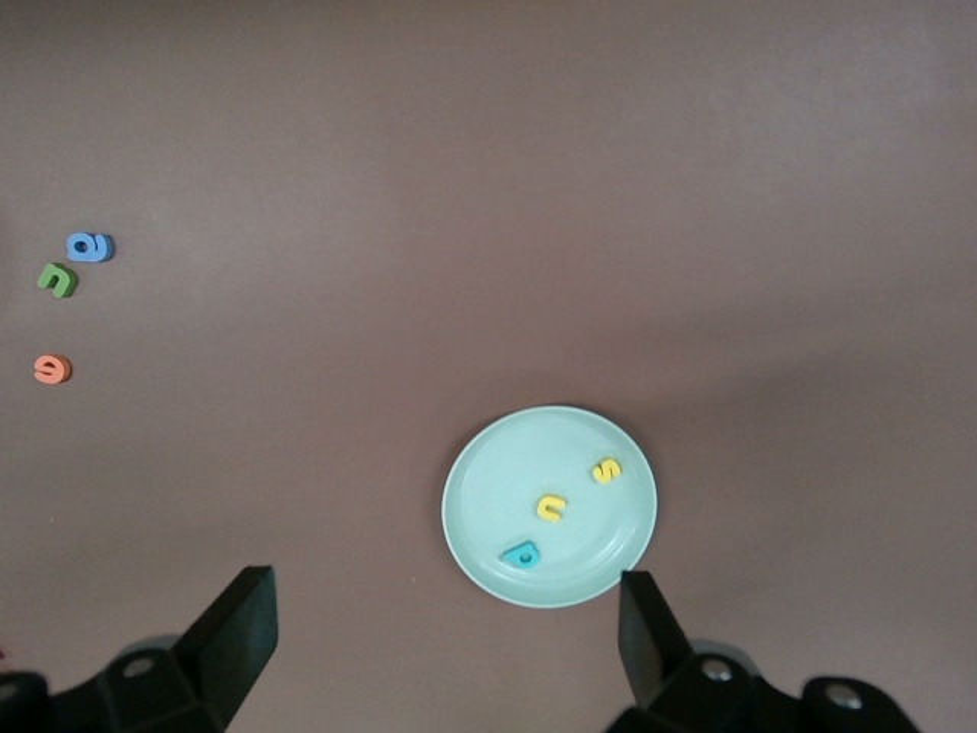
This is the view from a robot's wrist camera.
Query: Lateral shift needed to align the end effector with the green plate at [498, 489] (m)? Number only. Use signs: + is right.
Result: 0.020
